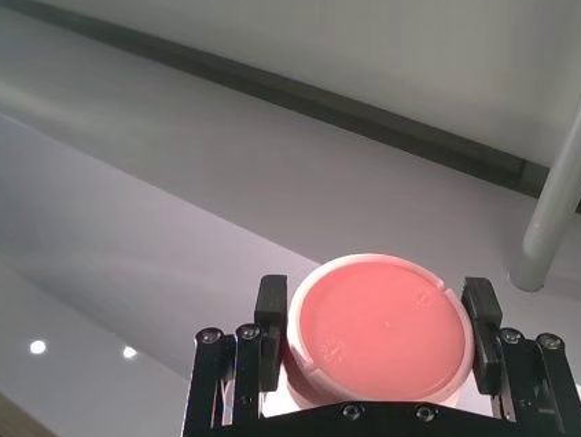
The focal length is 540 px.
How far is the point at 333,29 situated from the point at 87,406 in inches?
38.01

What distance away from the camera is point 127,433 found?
1.188 meters

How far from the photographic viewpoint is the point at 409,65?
0.928 meters

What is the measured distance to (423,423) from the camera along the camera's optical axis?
11.1 centimetres

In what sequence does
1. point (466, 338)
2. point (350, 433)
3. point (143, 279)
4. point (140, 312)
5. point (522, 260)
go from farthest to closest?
point (140, 312), point (143, 279), point (522, 260), point (466, 338), point (350, 433)

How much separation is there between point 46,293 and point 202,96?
2.395ft

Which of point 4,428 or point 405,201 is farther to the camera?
point 4,428

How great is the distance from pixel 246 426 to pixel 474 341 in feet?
0.234

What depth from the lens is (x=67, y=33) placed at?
4.745ft

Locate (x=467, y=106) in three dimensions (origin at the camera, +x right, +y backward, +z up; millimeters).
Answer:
(303, -905, 191)

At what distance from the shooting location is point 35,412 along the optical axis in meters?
1.241

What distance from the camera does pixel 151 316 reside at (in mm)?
1192

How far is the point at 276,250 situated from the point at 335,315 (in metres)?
0.658

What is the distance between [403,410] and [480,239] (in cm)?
76.5

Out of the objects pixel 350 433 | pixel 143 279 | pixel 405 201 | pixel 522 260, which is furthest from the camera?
pixel 143 279

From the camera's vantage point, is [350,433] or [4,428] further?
[4,428]

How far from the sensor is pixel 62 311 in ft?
4.793

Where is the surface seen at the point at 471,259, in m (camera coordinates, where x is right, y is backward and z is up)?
(0.272, -0.790, -0.061)

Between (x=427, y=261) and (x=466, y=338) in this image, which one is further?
(x=427, y=261)

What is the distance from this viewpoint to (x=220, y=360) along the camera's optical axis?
5.64 inches

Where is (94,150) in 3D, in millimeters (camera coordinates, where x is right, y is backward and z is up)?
(-345, -992, 120)

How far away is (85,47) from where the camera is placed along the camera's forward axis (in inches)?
53.96

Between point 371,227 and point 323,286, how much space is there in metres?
0.696
